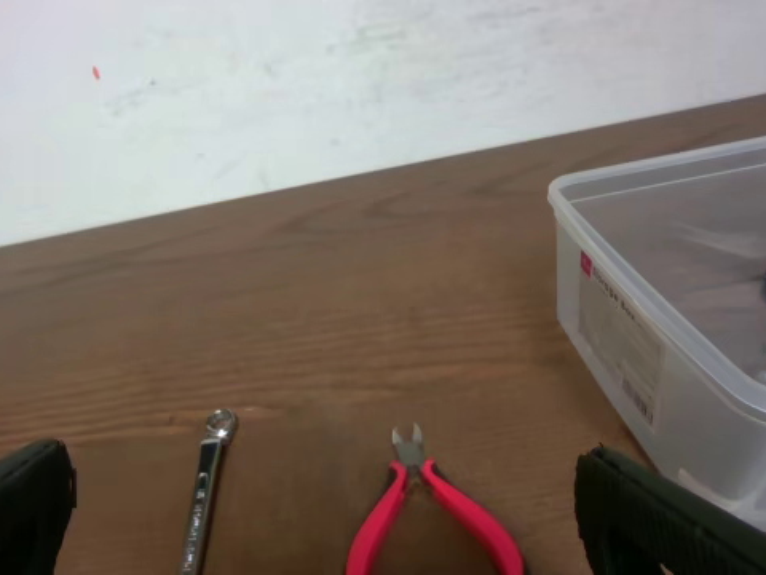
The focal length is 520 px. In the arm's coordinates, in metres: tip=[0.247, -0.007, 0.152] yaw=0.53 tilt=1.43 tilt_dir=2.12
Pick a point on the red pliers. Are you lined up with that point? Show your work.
Red pliers: at (412, 465)
Where the gripper would land if it went straight down: below the image
Gap right in the image ≈ 0.020 m
Gap up in the image ≈ 0.118 m
Image right, in the arm's axes = (cos(yaw), sin(yaw)) = (cos(0.53), sin(0.53)) = (0.863, 0.506)
Image up, in the arm's axes = (-sin(yaw), cos(yaw)) = (-0.506, 0.863)
Move = gap right × image right + gap up × image up = 0.020 × (0.863, 0.506) + 0.118 × (-0.506, 0.863) = (-0.042, 0.112) m
Goal = tip + move = (0.247, -0.007) + (-0.042, 0.112) = (0.205, 0.105) m
Distance to move = √((-0.042)² + 0.112²) = 0.120 m
Lined up (within 0.02 m)? 0.120 ≥ 0.02, so no
